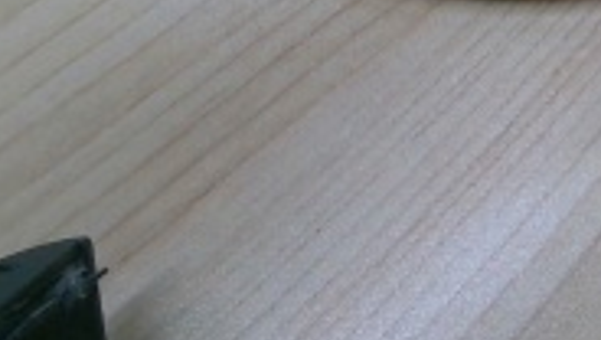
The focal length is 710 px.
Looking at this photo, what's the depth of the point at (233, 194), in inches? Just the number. 4
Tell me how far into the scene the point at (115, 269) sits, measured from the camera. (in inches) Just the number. 4
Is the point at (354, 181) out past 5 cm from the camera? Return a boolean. True
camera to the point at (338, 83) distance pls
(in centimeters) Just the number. 12
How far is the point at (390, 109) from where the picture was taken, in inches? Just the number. 5
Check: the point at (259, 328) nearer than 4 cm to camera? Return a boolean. False
